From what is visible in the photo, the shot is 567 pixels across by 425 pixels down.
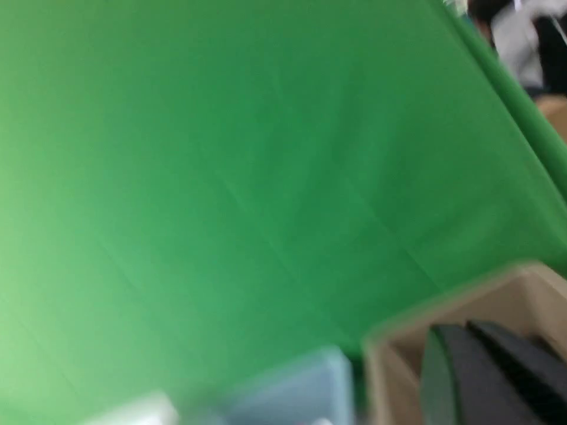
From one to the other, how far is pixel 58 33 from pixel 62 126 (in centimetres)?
10.5

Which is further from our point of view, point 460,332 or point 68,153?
point 68,153

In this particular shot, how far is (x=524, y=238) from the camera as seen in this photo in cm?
65.4

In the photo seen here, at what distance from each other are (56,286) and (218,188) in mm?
272

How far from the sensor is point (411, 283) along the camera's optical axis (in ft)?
2.246

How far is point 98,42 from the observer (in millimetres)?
605

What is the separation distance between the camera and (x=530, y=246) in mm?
656

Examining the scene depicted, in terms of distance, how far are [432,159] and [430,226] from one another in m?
0.083

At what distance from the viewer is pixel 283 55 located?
0.588 meters

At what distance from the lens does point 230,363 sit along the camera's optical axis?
2.402 feet

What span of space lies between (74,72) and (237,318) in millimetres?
365

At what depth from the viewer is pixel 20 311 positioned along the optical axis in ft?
2.414

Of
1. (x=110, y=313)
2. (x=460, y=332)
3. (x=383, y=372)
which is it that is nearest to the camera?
(x=460, y=332)

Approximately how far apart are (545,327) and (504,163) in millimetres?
195

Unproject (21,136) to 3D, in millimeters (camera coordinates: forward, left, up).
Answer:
(655, 323, 94)

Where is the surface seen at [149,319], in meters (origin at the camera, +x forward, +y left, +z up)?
(0.718, 0.182, -0.145)

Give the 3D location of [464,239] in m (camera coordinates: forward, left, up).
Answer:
(0.665, -0.221, -0.033)

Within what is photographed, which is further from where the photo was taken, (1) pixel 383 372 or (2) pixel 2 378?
(2) pixel 2 378

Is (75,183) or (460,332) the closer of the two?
(460,332)

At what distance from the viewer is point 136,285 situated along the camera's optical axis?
0.702 m

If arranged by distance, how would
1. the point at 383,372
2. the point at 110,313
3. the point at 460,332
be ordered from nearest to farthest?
the point at 460,332, the point at 383,372, the point at 110,313

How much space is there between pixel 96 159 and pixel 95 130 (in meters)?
0.035

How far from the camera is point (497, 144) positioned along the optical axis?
0.625 meters
